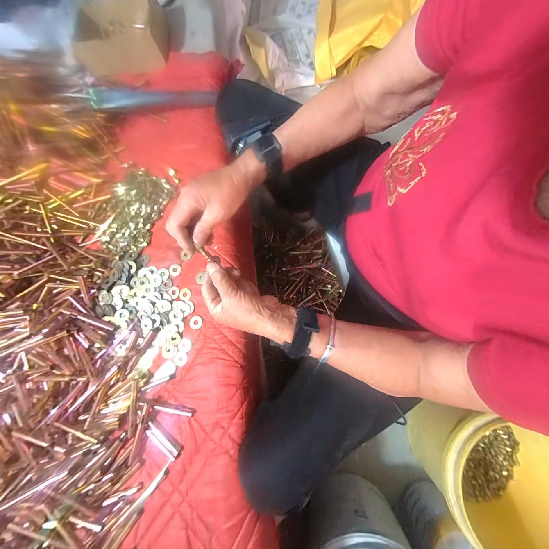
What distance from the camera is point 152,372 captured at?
376mm

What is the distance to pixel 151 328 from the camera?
38.9 cm

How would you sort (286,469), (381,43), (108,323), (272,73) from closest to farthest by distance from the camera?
1. (286,469)
2. (108,323)
3. (381,43)
4. (272,73)

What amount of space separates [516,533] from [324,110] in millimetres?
940

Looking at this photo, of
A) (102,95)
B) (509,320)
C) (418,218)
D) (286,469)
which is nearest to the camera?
(509,320)

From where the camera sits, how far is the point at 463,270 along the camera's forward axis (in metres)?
0.21

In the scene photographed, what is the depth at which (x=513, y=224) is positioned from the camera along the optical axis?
16.8 centimetres

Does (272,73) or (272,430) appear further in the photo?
(272,73)

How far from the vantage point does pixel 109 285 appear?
40.8cm

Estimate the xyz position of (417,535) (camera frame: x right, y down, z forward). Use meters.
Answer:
(0.362, 0.661, 0.584)

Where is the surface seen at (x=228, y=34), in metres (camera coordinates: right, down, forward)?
(-0.181, -0.946, 0.910)

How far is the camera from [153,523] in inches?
12.88

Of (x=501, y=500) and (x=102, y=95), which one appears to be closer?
(x=102, y=95)

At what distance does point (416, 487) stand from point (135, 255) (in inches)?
37.23

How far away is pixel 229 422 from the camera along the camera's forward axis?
343 mm

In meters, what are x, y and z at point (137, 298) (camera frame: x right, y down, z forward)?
(-0.240, 0.041, 0.403)

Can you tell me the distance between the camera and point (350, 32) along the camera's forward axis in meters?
0.83

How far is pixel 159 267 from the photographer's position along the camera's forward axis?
420mm

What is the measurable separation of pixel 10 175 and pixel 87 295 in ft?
1.00

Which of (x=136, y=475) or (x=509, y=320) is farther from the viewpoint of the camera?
(x=136, y=475)

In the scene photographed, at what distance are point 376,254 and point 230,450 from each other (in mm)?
351

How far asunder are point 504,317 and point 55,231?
66.8cm

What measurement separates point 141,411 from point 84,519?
0.490 ft
